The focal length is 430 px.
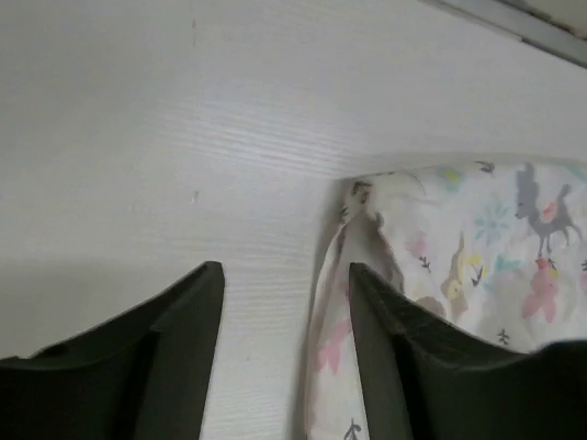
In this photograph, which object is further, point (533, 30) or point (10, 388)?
point (533, 30)

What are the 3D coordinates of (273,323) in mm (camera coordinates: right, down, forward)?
(-13, 67, 279)

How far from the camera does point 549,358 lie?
0.034 m

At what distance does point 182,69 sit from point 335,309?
0.183 m

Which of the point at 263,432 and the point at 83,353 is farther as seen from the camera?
the point at 263,432

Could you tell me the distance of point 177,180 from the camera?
24.8 cm

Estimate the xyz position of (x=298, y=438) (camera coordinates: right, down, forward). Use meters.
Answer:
(0.004, 0.150, 0.293)

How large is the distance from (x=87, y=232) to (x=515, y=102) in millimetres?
361

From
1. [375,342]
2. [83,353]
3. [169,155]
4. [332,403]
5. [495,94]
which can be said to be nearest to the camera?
[83,353]

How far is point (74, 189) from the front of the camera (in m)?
0.225

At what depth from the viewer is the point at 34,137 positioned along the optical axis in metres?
0.216

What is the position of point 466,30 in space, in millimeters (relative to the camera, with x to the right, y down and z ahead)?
(142, -156, 349)

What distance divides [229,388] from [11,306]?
131mm

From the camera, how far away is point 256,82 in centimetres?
26.7

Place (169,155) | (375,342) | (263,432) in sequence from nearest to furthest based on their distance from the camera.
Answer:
(375,342), (169,155), (263,432)

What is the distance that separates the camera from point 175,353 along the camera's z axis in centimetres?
9.1

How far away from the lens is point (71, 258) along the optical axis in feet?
0.742

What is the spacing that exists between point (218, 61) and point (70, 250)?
0.443ft

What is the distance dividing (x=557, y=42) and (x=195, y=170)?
0.376m

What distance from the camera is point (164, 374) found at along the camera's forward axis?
3.30 inches

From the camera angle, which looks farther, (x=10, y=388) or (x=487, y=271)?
(x=487, y=271)

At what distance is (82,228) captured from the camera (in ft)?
0.747

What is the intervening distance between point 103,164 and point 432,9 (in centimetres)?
26.8
